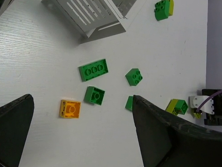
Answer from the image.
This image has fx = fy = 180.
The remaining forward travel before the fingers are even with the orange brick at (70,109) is 90 mm.
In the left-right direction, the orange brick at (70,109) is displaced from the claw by 30 mm left.
